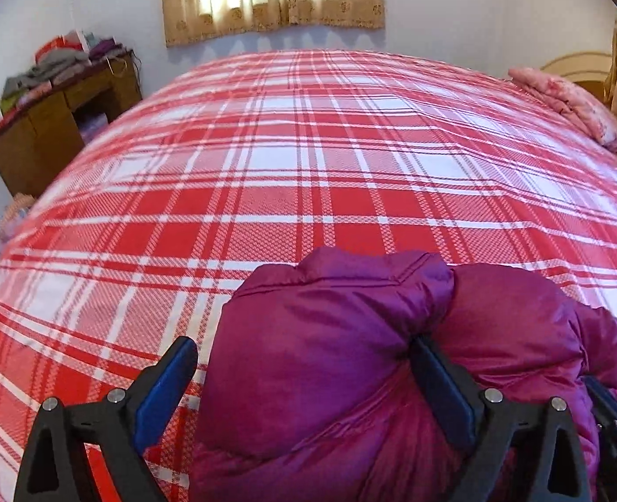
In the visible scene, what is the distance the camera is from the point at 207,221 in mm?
181

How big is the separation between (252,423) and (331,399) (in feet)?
0.091

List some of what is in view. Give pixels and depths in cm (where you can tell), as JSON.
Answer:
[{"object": "red plaid bed", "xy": [299, 178], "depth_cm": 21.4}, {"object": "wooden desk", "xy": [57, 125]}]

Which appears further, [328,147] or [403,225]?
[328,147]

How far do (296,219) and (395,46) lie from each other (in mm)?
1987

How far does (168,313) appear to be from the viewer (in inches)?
5.28

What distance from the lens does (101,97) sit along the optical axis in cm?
118.6

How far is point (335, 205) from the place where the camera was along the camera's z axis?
19.3 centimetres

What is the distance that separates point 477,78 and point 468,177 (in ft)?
2.658

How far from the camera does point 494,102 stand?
44.6 cm

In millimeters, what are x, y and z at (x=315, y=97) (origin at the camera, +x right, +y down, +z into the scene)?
(12, -232, 363)

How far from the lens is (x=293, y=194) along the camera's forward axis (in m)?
0.201

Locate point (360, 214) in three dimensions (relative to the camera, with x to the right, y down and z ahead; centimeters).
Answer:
(3.6, -2.5, 18.6)

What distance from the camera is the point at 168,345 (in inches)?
4.78

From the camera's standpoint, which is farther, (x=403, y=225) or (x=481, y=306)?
(x=403, y=225)

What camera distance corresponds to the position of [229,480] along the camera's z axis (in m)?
0.065

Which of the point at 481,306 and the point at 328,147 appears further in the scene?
the point at 328,147

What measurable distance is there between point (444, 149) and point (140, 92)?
2.264 m
